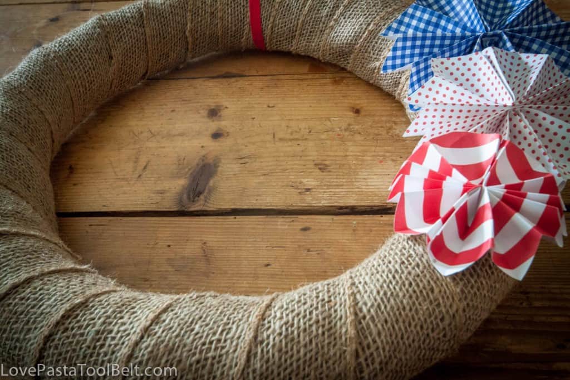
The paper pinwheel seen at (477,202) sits 0.389 m from the camera.
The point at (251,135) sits 0.520 m from the camera.
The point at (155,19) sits 0.535 m from the camera.
